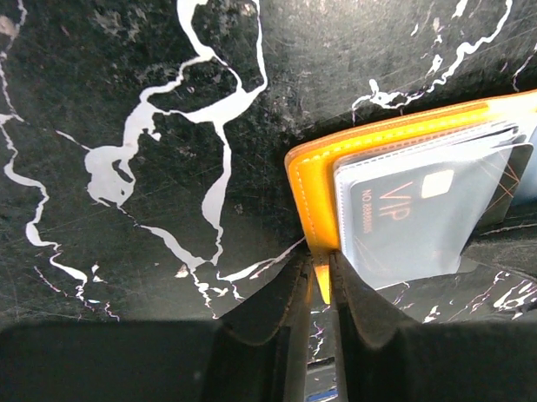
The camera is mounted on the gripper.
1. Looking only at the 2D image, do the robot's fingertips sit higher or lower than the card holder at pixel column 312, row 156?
lower
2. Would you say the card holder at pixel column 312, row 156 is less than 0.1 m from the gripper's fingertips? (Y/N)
Y
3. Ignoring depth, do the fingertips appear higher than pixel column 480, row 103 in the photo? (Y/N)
N
